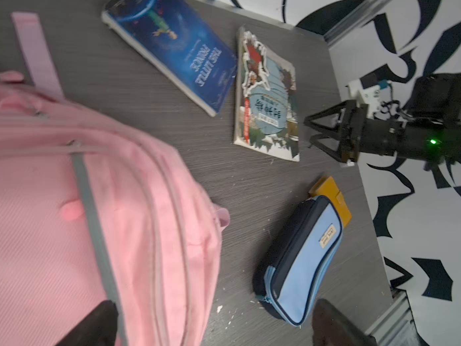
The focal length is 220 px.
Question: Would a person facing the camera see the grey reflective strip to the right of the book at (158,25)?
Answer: yes

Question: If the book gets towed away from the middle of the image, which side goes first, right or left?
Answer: left

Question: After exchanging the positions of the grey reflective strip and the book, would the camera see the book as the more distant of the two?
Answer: no

